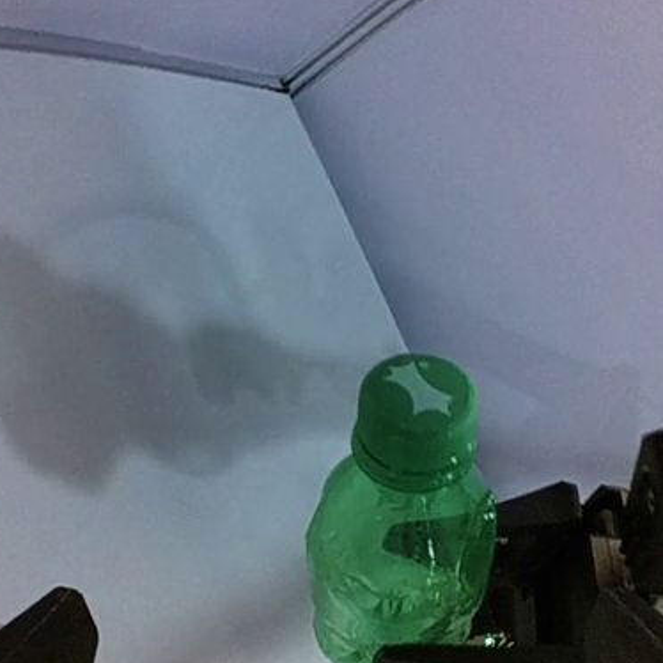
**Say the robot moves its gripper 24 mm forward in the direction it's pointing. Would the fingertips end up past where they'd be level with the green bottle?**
No.

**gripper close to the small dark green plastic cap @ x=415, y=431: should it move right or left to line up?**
right

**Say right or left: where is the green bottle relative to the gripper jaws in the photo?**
right

